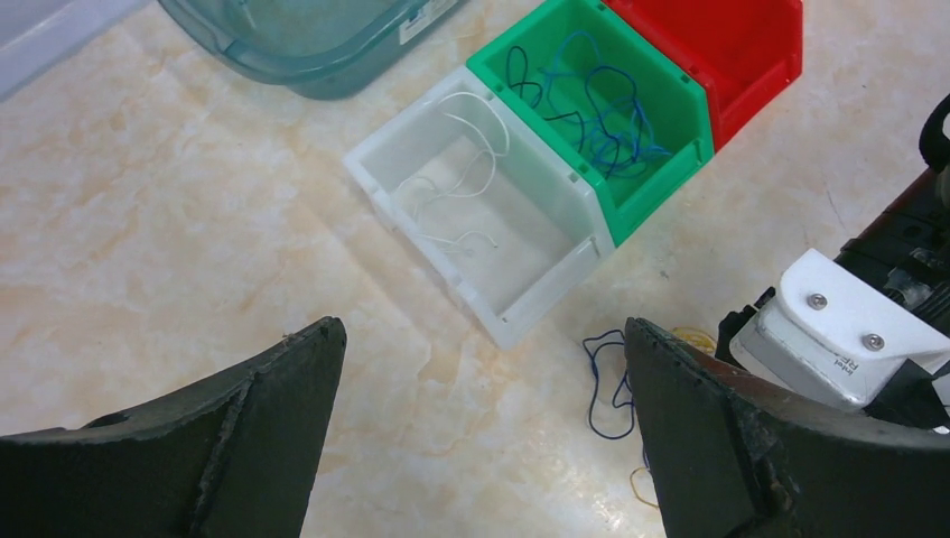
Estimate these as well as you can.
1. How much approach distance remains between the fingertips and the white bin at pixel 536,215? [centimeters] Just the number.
22.3
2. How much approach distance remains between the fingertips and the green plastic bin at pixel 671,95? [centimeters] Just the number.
26.6
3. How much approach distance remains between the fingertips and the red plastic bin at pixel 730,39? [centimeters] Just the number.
36.1
